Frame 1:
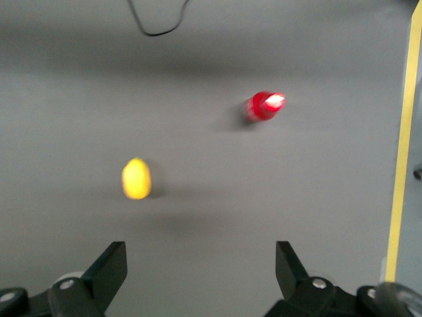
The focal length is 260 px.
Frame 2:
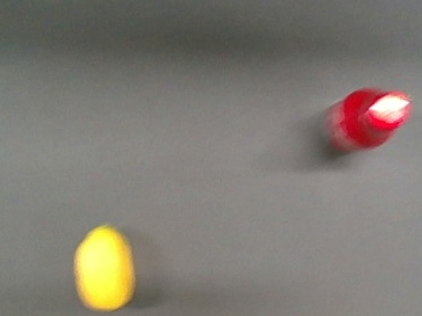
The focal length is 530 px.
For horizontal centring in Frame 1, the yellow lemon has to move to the right.
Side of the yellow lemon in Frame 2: left.
